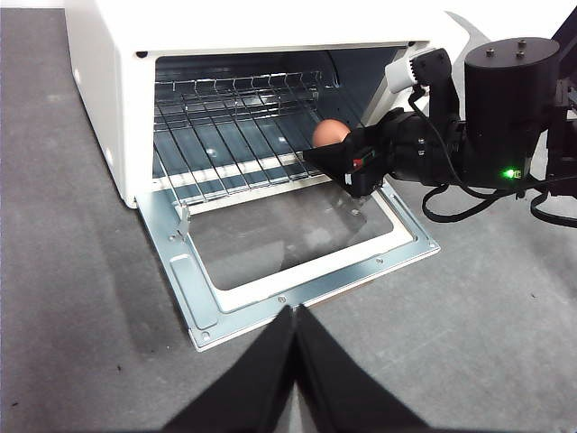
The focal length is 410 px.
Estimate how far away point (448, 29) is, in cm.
42.7
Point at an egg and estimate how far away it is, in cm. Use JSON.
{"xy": [331, 131], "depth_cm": 47.4}
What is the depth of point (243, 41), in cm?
30.5
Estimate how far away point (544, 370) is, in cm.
46.5
